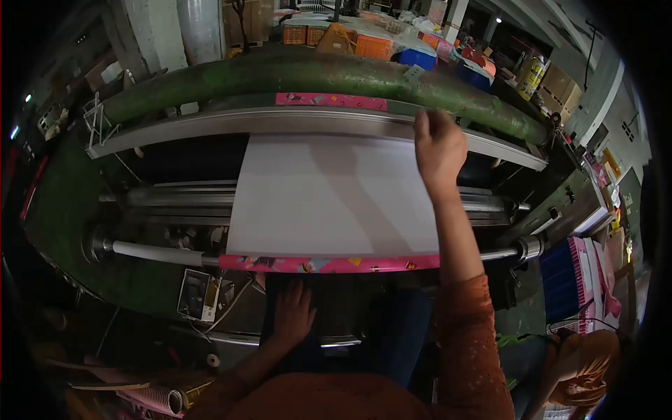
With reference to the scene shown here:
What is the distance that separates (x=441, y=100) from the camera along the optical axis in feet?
1.031

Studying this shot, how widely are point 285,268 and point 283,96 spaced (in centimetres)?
73.3

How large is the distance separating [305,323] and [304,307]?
0.039m

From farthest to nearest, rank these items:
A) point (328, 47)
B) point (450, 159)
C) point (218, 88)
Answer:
point (328, 47), point (218, 88), point (450, 159)

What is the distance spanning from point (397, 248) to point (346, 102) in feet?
2.177

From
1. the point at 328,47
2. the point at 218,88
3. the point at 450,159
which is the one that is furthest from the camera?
the point at 328,47

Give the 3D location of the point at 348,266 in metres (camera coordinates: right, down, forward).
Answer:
(0.032, 0.089, 0.357)

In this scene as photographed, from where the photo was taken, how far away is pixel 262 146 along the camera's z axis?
1.570 feet

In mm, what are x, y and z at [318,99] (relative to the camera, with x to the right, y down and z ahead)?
(-45, -469, 794)

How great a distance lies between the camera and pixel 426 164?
244 mm

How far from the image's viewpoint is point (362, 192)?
46.0 cm

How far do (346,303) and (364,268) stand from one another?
56.8 cm

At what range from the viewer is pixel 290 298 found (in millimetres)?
458

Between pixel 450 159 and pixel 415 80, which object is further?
pixel 415 80

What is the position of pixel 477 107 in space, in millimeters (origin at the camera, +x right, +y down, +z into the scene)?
(297, -213, 314)

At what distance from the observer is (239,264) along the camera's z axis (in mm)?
338

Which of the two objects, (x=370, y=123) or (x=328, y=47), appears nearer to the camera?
(x=370, y=123)

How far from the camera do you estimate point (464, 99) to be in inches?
12.14

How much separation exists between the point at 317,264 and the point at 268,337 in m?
0.233

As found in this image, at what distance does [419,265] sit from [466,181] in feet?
1.283

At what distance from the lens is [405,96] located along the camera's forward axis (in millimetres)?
316

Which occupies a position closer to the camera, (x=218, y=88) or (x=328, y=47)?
(x=218, y=88)

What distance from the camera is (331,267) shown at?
1.172ft
